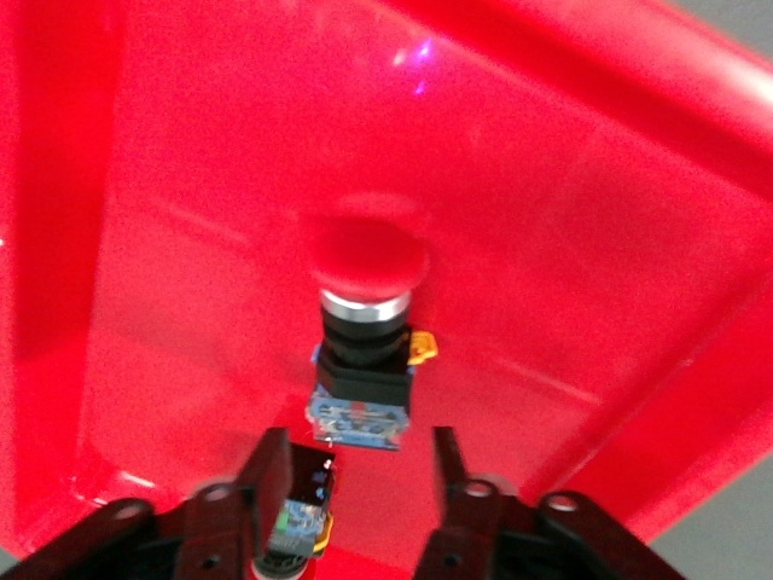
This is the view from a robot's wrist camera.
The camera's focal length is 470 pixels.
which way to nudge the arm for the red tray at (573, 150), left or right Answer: Right for the red tray.
